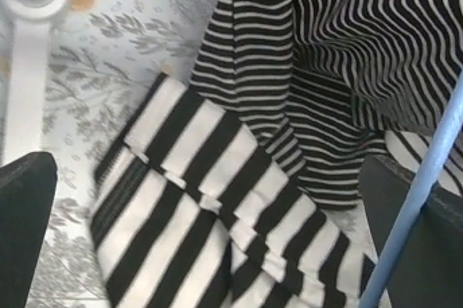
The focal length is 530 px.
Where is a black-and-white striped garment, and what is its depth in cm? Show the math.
Pixel: (236, 284)
Edges: (110, 298), (338, 229)
Size in the image = √((338 − 110)² + (298 − 229)²) = 238 px
Physical size ≈ 20.5 cm
Distance from the camera = focal length × physical size ÷ size in the image = 530 × 20.5 ÷ 238 = 45.7 cm
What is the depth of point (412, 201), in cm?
11.3
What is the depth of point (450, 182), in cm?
49.0
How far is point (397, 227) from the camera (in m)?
0.12
